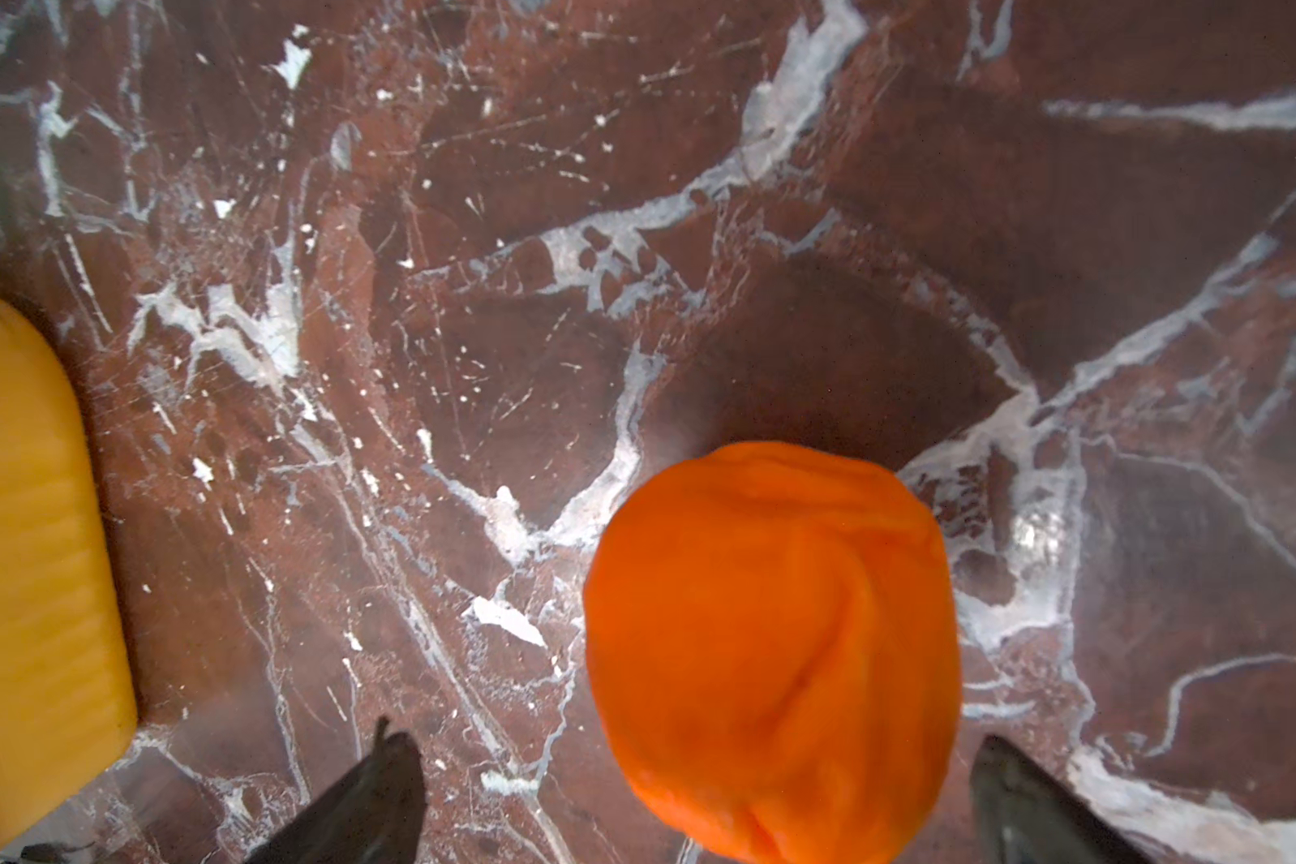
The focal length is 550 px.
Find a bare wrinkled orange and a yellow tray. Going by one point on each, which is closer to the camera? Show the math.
Bare wrinkled orange: pixel (770, 626), depth ≈ 8.0 cm
Yellow tray: pixel (62, 720), depth ≈ 23.0 cm
Compare the depths: 8.0 < 23.0
Closer: bare wrinkled orange
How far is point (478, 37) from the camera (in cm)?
12.8
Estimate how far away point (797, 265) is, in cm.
12.1
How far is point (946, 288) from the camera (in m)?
0.113
